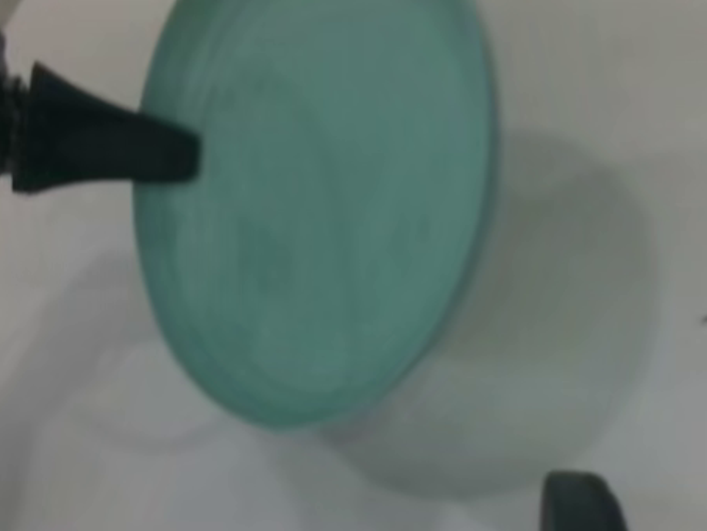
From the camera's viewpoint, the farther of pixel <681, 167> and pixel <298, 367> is pixel <681, 167>.
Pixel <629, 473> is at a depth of 0.384 metres.
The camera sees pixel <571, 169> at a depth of 0.477 metres.
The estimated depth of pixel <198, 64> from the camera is 0.441 metres.
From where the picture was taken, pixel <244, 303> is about 0.413 metres away.
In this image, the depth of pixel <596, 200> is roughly 0.459 metres.
